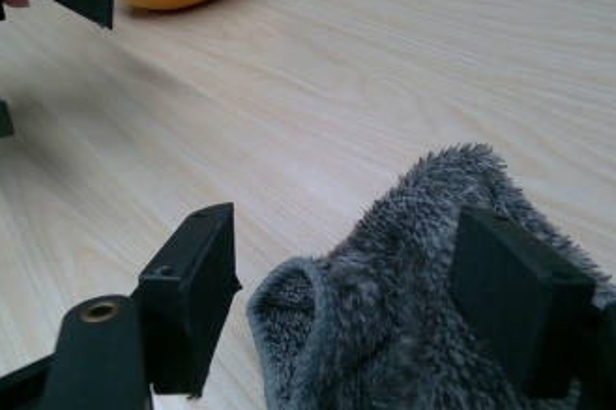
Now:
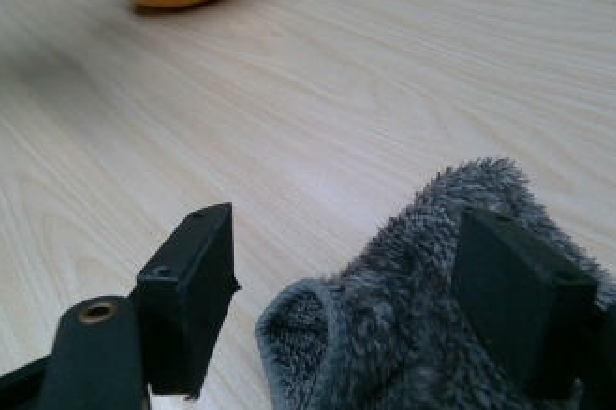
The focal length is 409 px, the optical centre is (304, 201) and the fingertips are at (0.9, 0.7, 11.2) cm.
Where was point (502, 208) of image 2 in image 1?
[480, 190]
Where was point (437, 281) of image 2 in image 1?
[418, 256]
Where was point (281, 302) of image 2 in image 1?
[272, 281]
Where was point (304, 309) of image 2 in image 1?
[293, 288]
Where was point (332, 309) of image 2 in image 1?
[319, 284]
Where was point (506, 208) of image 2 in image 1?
[484, 190]
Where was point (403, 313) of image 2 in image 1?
[388, 292]
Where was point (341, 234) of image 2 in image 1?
[330, 221]
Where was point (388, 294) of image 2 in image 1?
[374, 274]
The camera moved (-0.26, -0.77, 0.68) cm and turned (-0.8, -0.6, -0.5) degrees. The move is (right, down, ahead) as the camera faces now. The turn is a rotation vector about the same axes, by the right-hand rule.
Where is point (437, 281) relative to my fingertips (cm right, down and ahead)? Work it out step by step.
In image 1: (418, 256)
Lens distortion: small
Corrected for the turn = (418, 256) rotated by (0.8, 0.6, 0.5) degrees = (422, 251)
Shift in y = 251 - 281 = -30 px
Pixels from centre = 251 - 201 = 50 px
Depth = (focal length * move down - pixels from centre * move ahead) / shift = (409 * (-0.77) - 50 * 0.68) / (-30) = (-314.93 - 34) / (-30) = -348.93 / (-30) = 11.6 cm
Right of the camera = (x - centre x) * depth / focal length = (437 - 304) * 11.6 / 409 = 3.8 cm
Down from the camera = (y - centre y) * depth / focal length = (281 - 201) * 11.6 / 409 = 2.3 cm
Offset = (right, down, depth) - fingertips = (3.8, 2.3, 11.6) - (0.9, 0.7, 11.2) = (2.9, 1.6, 0.4) cm
Between the fingers? maybe
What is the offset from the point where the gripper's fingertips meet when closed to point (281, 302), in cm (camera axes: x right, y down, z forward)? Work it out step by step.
In image 1: (272, 281)
Lens distortion: small
Corrected for the turn = (272, 281) rotated by (0.8, 0.6, 0.5) degrees = (276, 275)
Shift in y = 275 - 302 = -27 px
Pixels from centre = 275 - 201 = 74 px
Depth = (focal length * move down - pixels from centre * move ahead) / shift = (409 * (-0.77) - 74 * 0.68) / (-27) = (-314.93 - 50.32) / (-27) = -365.25 / (-27) = 13.5 cm
Right of the camera = (x - centre x) * depth / focal length = (281 - 304) * 13.5 / 409 = -0.8 cm
Down from the camera = (y - centre y) * depth / focal length = (302 - 201) * 13.5 / 409 = 3.3 cm
Offset = (right, down, depth) - fingertips = (-0.8, 3.3, 13.5) - (0.9, 0.7, 11.2) = (-1.7, 2.6, 2.3) cm
Between the fingers? no
